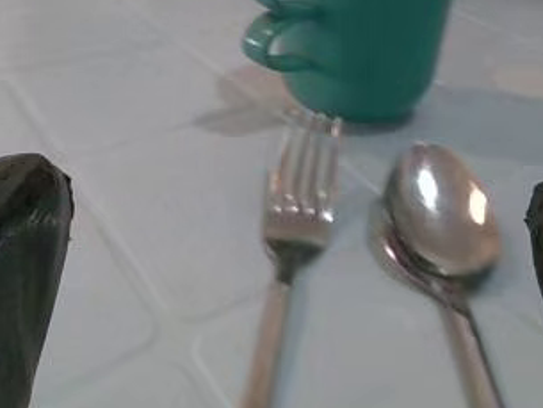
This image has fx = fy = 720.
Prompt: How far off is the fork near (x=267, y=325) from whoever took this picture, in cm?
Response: Maybe 21.3 cm.

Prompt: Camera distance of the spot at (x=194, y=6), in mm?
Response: Somewhere near 479 mm.

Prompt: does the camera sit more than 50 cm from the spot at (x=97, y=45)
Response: No.

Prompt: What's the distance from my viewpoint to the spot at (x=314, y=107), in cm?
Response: Roughly 33.3 cm from the viewpoint.

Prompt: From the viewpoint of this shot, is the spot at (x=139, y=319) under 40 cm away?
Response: Yes.

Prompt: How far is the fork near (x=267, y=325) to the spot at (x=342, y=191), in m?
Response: Straight line: 0.086 m.

